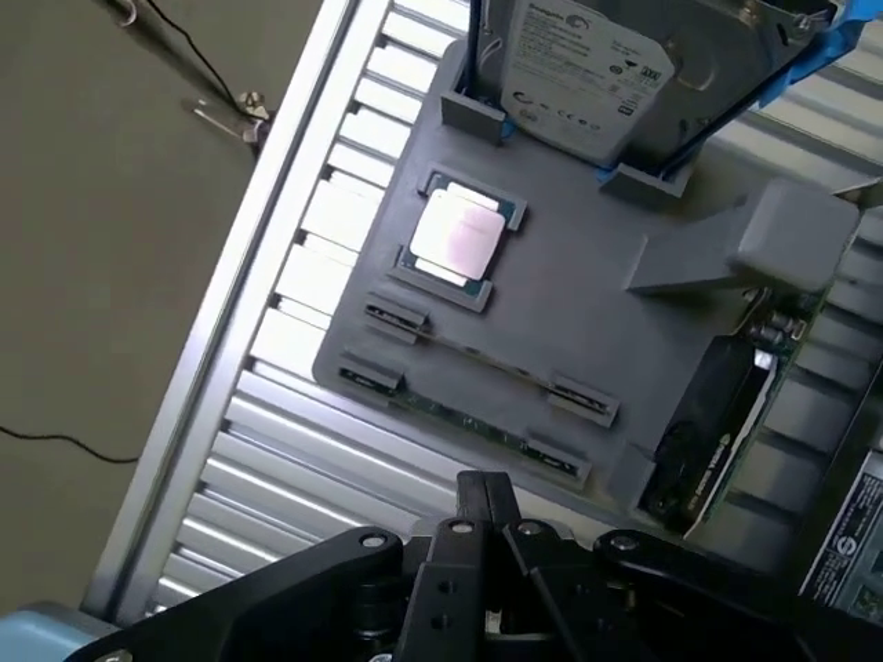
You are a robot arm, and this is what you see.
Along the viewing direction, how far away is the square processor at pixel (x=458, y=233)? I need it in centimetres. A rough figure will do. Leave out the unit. 29
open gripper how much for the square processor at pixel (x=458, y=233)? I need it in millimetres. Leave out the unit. 42
